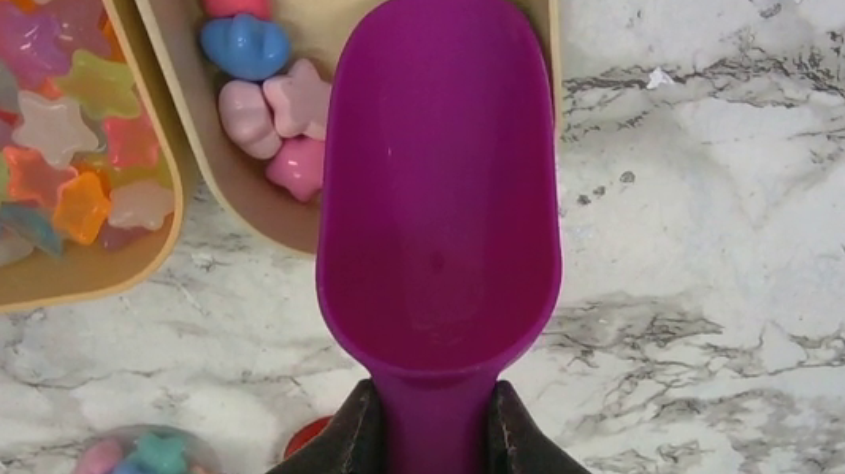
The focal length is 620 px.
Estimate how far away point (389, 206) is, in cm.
15.6
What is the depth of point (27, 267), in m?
0.197
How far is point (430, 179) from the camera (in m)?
0.160
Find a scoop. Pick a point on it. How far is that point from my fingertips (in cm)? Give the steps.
Where the fingertips would meet: at (446, 395), depth ≈ 14.9 cm
Scoop: at (439, 249), depth ≈ 15.6 cm
Ahead = object depth − fingertip depth = 15.6 − 14.9 = 0.7 cm
Right of the fingertips ≈ -0.2 cm
Down from the fingertips ≈ -3.5 cm
Total distance = √(ahead² + right² + down²) = √(0.7² + (-0.2)² + (-3.5)²) = 3.6 cm
